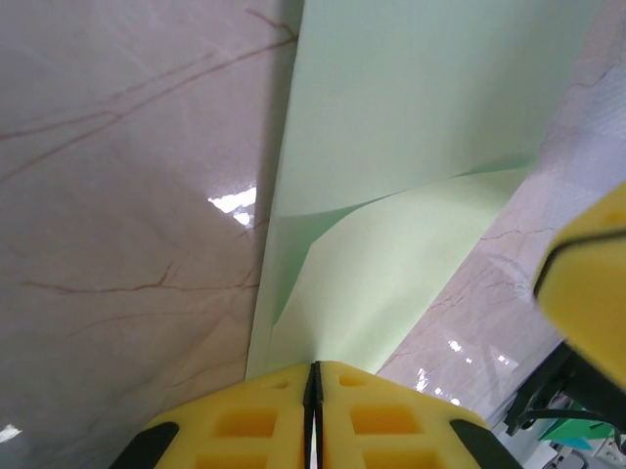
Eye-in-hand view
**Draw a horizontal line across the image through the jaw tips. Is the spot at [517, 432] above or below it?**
below

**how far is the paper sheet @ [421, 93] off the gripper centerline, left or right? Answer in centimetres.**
right by 2.1 centimetres

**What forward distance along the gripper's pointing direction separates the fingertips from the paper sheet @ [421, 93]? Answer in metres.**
0.009 metres

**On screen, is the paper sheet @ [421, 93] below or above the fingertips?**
above

